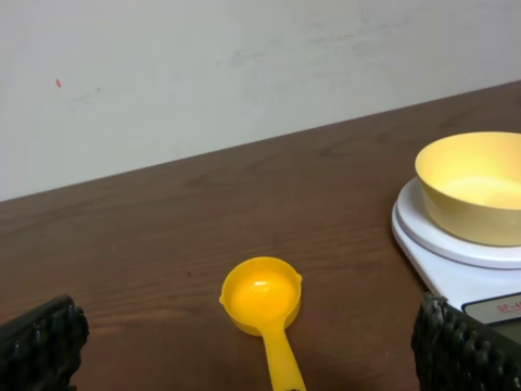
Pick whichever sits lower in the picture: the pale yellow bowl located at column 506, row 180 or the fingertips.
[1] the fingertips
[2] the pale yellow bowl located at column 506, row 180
[1] the fingertips

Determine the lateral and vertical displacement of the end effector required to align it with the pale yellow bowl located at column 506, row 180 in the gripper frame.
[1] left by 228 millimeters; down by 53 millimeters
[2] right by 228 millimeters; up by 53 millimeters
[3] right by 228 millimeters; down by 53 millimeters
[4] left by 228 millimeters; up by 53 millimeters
[3] right by 228 millimeters; down by 53 millimeters

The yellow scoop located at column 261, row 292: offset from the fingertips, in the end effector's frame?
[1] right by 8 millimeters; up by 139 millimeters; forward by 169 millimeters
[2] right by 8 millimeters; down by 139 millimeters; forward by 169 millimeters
[2] right by 8 millimeters; down by 139 millimeters; forward by 169 millimeters

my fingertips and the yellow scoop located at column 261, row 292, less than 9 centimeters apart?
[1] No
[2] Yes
[1] No

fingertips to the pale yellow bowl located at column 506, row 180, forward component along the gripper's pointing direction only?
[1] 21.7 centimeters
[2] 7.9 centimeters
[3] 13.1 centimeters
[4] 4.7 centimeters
[1] 21.7 centimeters

